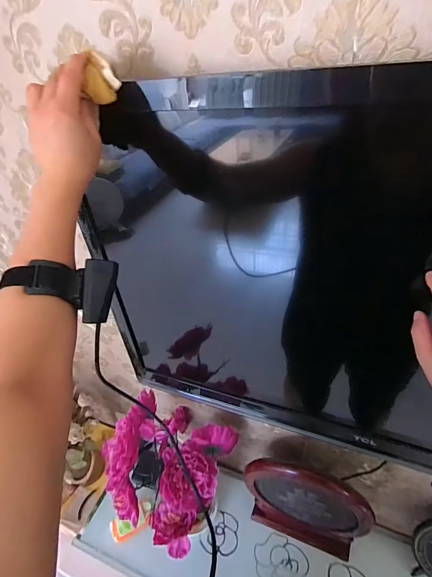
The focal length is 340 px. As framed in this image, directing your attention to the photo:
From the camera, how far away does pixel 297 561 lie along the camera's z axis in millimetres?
855

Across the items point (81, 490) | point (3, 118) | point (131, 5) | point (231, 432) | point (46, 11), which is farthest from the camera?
point (81, 490)

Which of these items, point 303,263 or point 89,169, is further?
point 303,263

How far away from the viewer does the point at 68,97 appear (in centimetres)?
36.5

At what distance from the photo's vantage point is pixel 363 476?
2.699ft

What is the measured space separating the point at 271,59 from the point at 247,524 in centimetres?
104.7

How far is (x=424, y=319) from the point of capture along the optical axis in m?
0.39

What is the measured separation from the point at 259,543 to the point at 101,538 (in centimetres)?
43.8

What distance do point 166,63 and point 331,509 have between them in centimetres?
88.5

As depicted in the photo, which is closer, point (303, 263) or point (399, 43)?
point (399, 43)

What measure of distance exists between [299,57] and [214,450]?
80.2cm

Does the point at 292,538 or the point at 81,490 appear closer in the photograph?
the point at 292,538

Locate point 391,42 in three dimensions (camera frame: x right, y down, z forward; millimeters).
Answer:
(173, -241, 335)

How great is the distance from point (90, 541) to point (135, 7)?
1.19 metres

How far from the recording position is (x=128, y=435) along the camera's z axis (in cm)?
65.2

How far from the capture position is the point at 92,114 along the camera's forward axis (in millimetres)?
412

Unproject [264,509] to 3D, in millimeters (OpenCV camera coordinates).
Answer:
(128, 578, 895)

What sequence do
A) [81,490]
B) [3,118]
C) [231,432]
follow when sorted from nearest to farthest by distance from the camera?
[3,118] → [231,432] → [81,490]

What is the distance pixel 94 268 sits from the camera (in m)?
0.37

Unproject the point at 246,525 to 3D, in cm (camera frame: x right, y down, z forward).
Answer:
(8.2, 64.1, 92.4)

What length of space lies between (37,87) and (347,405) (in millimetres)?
1176

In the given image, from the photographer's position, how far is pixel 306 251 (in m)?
1.17

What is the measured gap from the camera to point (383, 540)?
0.85 meters
